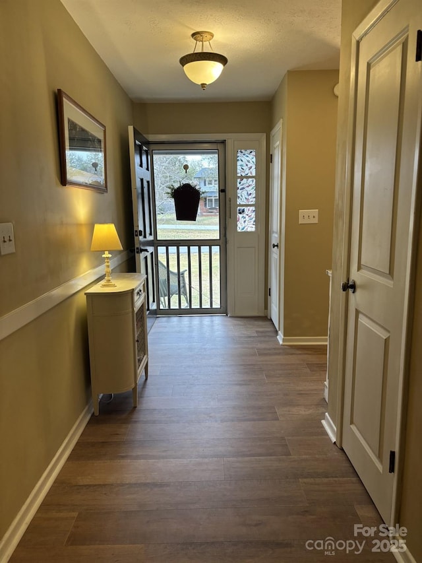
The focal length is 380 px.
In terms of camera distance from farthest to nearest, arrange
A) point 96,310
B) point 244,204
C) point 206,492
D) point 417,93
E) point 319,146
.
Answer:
1. point 244,204
2. point 319,146
3. point 96,310
4. point 206,492
5. point 417,93

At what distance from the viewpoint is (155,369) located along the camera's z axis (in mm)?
3100

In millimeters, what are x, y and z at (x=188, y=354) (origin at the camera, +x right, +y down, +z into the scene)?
(-197, 653, 3400)

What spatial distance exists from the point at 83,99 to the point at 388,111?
1.89 meters

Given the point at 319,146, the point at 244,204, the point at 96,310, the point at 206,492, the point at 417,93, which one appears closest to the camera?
the point at 417,93

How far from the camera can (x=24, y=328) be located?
1.61m

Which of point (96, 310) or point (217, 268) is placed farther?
point (217, 268)

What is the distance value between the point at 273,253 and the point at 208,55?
7.12ft

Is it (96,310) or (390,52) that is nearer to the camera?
(390,52)

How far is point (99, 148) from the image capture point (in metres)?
2.75

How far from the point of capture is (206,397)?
2635mm

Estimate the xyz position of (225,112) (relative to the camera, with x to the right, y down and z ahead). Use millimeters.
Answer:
(163, -1858, 4195)

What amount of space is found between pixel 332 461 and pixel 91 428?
1.39 meters

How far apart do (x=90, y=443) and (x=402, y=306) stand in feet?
5.84

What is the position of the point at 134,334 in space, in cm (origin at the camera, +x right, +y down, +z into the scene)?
(-49, 35, 247)

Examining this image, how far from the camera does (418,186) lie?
127 centimetres

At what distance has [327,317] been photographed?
3629 millimetres

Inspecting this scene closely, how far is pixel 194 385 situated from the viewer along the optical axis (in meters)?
2.80

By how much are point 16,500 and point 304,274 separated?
2.81 metres

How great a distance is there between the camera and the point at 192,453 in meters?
2.04

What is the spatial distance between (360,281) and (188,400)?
1.42 meters

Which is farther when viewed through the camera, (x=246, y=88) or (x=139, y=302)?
(x=246, y=88)

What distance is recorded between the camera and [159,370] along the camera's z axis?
3.09m
